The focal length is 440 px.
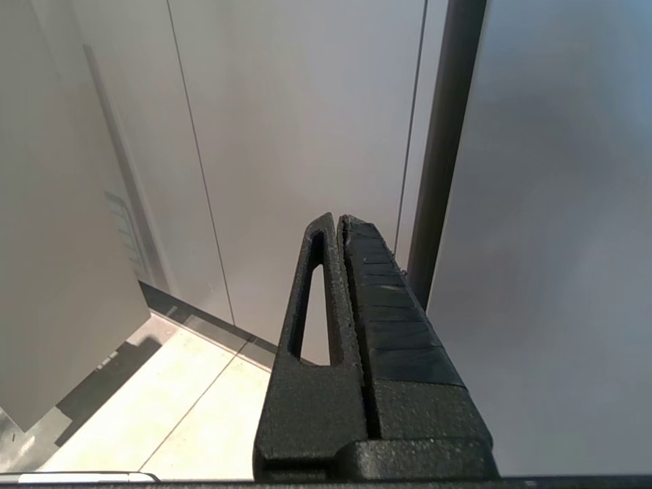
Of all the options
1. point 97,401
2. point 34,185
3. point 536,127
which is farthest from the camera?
point 97,401

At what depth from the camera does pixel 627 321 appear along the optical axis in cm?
39.6

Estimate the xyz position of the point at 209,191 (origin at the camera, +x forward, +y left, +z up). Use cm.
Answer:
(68.3, 18.3, 8.3)

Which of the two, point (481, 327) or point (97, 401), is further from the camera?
point (97, 401)

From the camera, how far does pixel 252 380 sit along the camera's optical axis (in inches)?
35.22

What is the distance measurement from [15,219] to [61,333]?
23.3cm

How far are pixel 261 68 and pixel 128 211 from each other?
482 mm

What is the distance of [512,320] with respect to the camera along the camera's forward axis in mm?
454

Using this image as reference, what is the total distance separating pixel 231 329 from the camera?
100.3 centimetres

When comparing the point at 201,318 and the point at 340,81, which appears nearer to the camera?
the point at 340,81

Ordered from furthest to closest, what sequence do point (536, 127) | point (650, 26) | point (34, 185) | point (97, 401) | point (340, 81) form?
point (97, 401) > point (34, 185) > point (340, 81) > point (536, 127) > point (650, 26)

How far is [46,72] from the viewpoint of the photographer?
0.568m

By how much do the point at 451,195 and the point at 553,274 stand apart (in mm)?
114

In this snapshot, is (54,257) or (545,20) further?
(54,257)

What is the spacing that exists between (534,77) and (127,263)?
74.1cm

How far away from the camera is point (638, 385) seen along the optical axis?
0.427 meters

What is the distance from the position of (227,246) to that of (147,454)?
42.0 cm

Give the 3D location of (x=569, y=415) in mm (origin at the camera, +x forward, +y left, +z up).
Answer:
(496, -271, -191)

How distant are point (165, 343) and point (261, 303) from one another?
321 millimetres

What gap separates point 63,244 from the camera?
0.675 meters

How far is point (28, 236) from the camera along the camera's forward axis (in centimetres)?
61.8

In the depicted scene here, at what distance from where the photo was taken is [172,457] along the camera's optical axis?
2.582 feet

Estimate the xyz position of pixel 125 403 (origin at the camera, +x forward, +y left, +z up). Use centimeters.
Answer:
(86.8, 40.7, -32.2)
